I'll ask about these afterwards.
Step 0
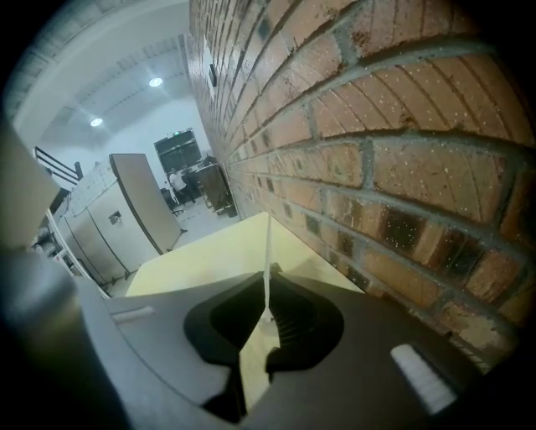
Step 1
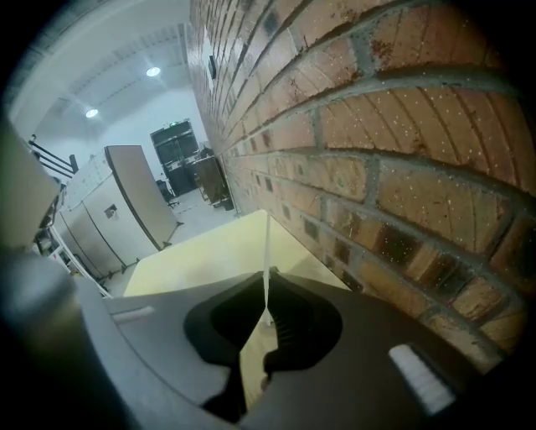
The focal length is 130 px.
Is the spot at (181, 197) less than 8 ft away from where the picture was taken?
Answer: no
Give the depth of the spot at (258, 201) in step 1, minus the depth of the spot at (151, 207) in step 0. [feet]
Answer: -3.9 ft
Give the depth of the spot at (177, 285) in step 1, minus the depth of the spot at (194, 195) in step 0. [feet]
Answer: -15.7 ft
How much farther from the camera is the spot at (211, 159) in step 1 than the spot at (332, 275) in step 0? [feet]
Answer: 7.2 ft
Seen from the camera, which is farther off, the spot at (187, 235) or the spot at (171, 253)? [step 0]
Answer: the spot at (187, 235)
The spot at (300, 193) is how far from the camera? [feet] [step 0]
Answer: 0.8 ft
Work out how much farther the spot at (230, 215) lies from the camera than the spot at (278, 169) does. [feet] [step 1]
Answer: 6.9 ft
